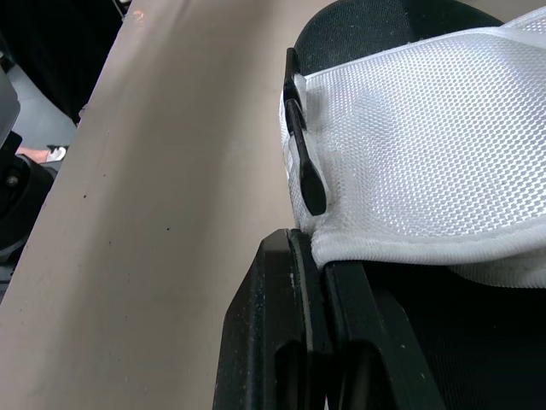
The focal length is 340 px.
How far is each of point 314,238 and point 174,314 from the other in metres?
0.09

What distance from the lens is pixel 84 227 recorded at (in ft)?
0.58

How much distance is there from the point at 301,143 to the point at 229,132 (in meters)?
0.10

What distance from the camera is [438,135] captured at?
0.09m

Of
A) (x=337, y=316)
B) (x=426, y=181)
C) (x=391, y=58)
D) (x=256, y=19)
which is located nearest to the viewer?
(x=337, y=316)

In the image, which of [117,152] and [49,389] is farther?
[117,152]

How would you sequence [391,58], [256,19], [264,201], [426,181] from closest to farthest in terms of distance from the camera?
[426,181] < [391,58] < [264,201] < [256,19]

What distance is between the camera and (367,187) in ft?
0.28

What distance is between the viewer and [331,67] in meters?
0.12

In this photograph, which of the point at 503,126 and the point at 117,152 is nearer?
the point at 503,126

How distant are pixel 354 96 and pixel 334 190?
1.70 inches

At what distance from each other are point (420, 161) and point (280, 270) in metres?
0.05

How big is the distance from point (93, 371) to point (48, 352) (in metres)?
0.03

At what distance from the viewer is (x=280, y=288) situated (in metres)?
0.06

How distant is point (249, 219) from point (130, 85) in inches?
5.98

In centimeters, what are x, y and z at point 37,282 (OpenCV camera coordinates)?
(-12.0, 3.9, 16.5)

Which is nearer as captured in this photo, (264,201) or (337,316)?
(337,316)

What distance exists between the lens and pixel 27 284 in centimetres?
16.5

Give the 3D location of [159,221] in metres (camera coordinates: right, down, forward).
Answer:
(-0.058, 0.008, 0.166)

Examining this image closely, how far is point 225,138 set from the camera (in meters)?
0.19

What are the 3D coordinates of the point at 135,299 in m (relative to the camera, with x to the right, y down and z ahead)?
(-0.062, 0.042, 0.146)

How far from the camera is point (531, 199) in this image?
68 mm

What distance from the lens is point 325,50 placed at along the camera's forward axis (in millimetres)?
129
